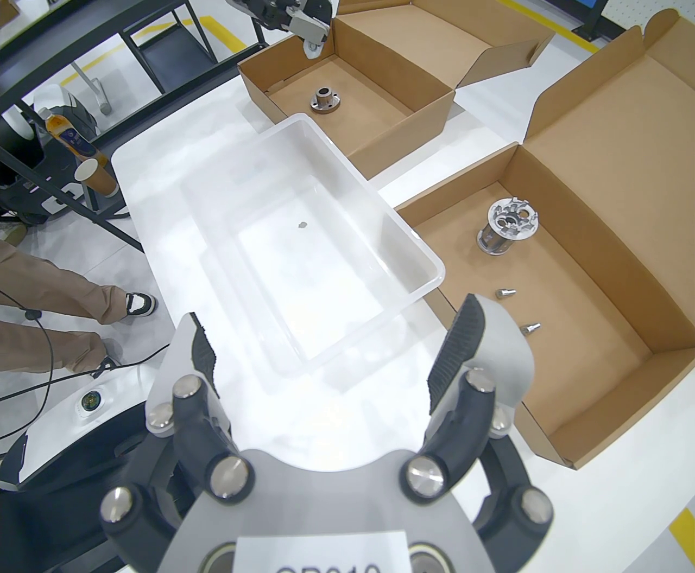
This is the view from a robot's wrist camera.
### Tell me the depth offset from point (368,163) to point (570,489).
-128 mm

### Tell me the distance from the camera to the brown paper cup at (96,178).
681 mm

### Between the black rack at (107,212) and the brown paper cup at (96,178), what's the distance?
109 mm

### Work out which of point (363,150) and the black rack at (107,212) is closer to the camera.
point (363,150)

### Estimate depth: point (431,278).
277 mm

